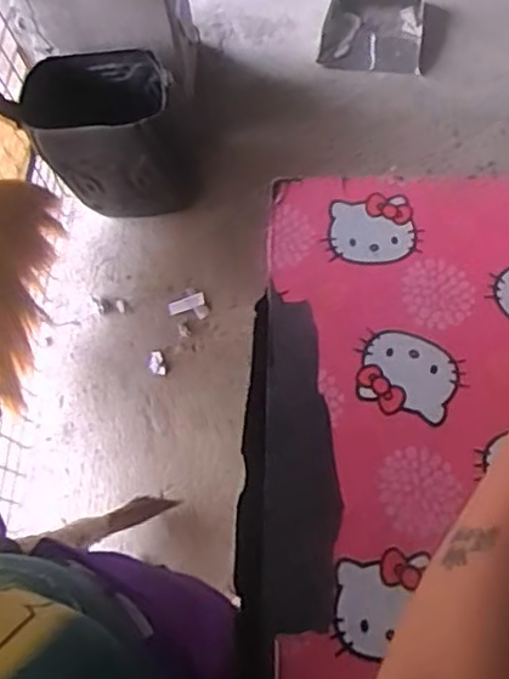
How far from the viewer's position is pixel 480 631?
41.2cm

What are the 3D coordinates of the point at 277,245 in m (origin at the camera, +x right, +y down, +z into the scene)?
(0.022, -0.089, 0.674)

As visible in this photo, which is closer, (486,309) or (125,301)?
(486,309)

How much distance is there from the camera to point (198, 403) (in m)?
1.599

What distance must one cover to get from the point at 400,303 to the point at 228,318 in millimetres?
1006

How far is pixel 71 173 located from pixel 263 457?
1.075 m

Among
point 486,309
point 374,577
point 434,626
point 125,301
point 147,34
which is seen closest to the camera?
point 434,626

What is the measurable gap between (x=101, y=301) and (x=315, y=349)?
3.776 ft

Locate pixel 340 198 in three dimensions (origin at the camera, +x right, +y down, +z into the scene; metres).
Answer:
(0.083, -0.137, 0.684)

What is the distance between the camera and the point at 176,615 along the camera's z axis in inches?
25.27

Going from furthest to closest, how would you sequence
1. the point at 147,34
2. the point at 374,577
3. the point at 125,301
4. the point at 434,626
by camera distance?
1. the point at 125,301
2. the point at 147,34
3. the point at 374,577
4. the point at 434,626

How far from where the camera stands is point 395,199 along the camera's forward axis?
681 mm

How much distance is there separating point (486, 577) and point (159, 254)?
1.380m

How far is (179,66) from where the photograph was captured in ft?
5.211

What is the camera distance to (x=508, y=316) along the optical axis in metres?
0.633

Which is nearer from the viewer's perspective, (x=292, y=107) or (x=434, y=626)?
(x=434, y=626)

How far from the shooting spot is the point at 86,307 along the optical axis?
1.706 meters

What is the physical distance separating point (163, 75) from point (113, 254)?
0.480 meters

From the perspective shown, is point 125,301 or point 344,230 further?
point 125,301

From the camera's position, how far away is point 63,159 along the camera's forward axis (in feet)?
4.724

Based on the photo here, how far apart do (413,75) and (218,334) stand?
85.5 centimetres

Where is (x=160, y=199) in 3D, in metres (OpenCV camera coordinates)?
(-0.232, -0.347, 1.756)

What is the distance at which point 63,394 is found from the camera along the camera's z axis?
5.366ft
